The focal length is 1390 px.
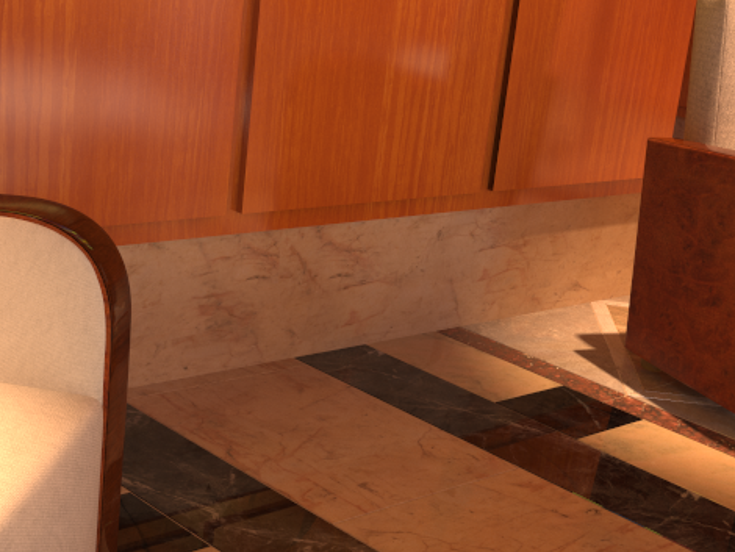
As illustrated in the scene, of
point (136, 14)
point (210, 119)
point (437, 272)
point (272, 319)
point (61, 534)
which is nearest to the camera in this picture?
point (61, 534)

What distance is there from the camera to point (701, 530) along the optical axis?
8.39 ft

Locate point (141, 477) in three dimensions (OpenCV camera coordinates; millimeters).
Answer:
(-409, 366, 2519)

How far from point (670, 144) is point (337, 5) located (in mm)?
875

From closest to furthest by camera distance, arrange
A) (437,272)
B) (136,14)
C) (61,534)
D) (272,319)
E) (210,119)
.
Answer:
1. (61,534)
2. (136,14)
3. (210,119)
4. (272,319)
5. (437,272)

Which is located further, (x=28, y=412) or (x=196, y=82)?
(x=196, y=82)

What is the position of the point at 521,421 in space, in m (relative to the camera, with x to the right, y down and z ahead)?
(0.34, 0.32, 3.01)

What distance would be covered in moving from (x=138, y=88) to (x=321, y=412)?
768mm

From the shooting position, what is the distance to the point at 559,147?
3.64m

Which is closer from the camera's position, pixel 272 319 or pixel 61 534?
pixel 61 534

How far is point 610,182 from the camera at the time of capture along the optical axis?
388 cm

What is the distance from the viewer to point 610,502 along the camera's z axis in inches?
104

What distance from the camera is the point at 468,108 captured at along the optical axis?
3.36 m

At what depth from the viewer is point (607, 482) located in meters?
2.73

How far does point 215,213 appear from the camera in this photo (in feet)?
9.59

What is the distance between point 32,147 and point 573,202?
5.58ft

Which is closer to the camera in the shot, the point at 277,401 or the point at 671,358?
the point at 277,401

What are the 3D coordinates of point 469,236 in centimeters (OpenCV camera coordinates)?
(26, -10, 356)

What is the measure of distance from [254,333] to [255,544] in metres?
0.89

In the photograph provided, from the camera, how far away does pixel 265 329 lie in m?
3.16

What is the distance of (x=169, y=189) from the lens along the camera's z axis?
111 inches

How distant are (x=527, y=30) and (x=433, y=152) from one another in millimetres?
406

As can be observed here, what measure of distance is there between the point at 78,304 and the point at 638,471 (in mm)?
1362
